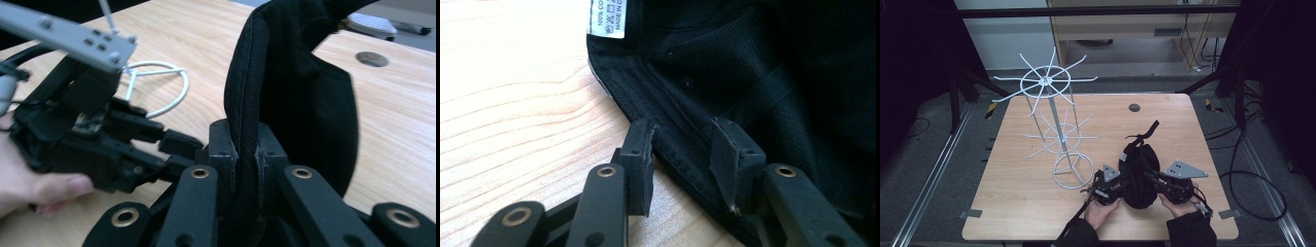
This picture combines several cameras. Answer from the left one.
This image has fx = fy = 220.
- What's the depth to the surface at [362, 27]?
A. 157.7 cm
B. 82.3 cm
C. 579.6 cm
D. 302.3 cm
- A.
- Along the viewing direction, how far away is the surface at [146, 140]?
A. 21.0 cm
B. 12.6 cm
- A.
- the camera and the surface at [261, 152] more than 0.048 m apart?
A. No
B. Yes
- B.
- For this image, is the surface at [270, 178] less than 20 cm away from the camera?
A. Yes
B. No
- A.
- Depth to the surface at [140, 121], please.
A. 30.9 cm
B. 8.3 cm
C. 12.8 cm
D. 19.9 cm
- D.
